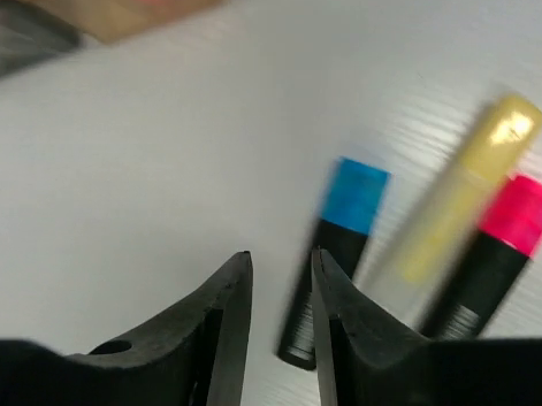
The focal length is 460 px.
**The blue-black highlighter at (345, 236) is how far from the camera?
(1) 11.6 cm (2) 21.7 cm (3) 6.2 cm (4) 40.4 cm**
2

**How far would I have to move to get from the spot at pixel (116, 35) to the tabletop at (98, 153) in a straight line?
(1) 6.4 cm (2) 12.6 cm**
1

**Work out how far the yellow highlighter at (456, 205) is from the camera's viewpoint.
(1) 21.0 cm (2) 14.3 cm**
1

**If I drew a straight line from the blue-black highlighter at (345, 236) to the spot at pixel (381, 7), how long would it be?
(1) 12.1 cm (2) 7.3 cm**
1

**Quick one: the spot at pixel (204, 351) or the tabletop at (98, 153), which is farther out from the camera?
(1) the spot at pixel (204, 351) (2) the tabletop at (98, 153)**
2

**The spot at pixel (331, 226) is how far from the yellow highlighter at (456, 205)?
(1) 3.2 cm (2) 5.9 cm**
2

